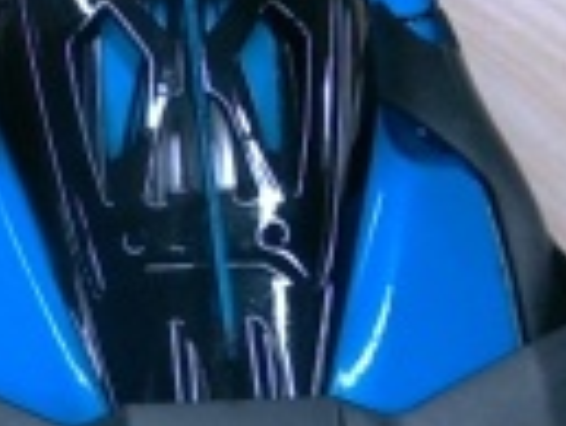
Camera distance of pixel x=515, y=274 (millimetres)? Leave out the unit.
81
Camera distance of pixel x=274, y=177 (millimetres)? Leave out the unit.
91
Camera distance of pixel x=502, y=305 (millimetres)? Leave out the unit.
78
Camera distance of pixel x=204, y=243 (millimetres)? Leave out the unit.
85
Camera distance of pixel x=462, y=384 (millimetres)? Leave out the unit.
69
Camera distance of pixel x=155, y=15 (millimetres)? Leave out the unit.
96
